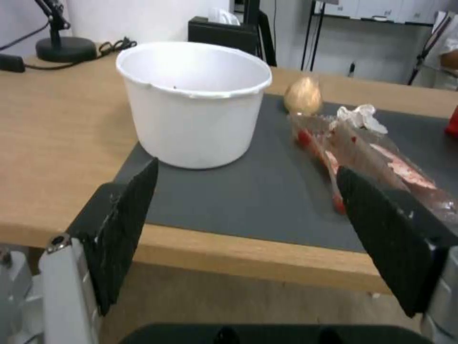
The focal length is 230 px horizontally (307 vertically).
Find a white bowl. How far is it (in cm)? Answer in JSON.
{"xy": [186, 117], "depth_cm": 28.1}
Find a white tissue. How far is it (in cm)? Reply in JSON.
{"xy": [360, 117], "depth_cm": 47.3}
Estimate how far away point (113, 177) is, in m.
0.307
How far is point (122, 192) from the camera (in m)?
0.094
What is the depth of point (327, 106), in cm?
56.6
